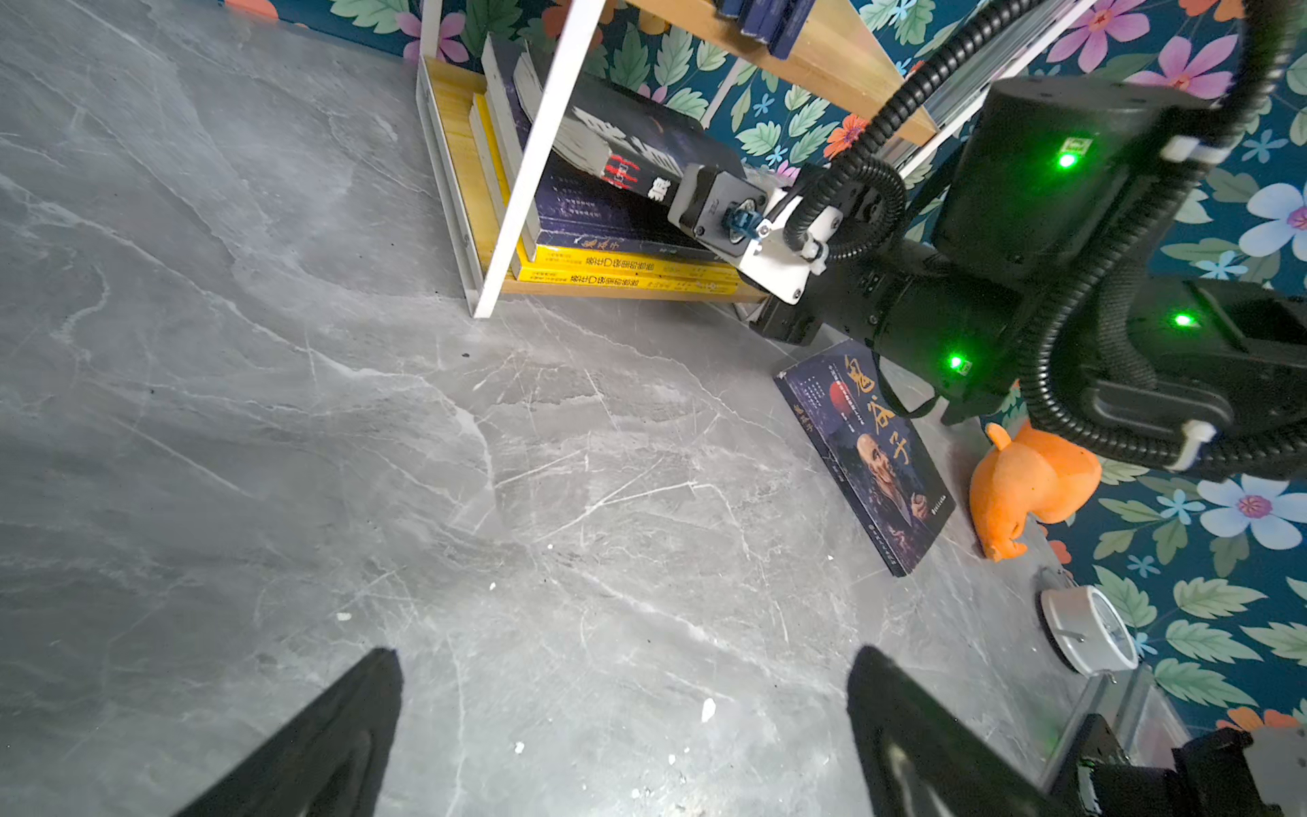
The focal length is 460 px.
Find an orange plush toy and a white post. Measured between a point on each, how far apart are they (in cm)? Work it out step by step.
Orange plush toy: pixel (1037, 474), depth: about 52.6 cm
White post: pixel (569, 63), depth: about 18.2 cm
Difference in the image plane: about 53.6 cm
Depth difference = 52.6 - 18.2 = 34.4 cm
Total distance = sqrt(difference in the image plane^2 + depth difference^2) = sqrt(53.6^2 + 34.4^2) = 63.7 cm
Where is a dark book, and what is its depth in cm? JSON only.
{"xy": [868, 444], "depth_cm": 47.5}
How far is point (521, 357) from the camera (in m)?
0.324
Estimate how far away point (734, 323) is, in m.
0.473
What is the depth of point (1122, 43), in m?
0.568
